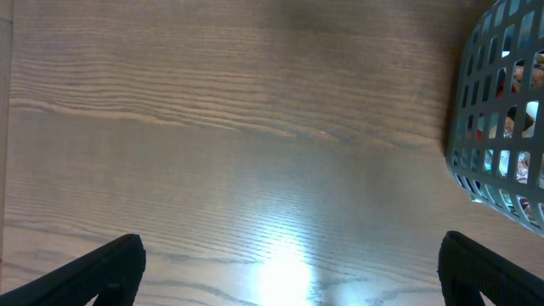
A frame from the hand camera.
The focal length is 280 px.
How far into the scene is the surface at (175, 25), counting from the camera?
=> It's about 0.391 m away.
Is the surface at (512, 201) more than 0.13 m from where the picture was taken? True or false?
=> True
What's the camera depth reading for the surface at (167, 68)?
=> Its depth is about 0.396 m.
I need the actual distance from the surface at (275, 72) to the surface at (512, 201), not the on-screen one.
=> 0.288 m
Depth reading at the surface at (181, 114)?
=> Somewhere near 0.396 m.
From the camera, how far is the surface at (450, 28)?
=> 0.350 m, roughly.
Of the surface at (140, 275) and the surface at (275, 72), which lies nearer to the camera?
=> The surface at (140, 275) is the nearer one.
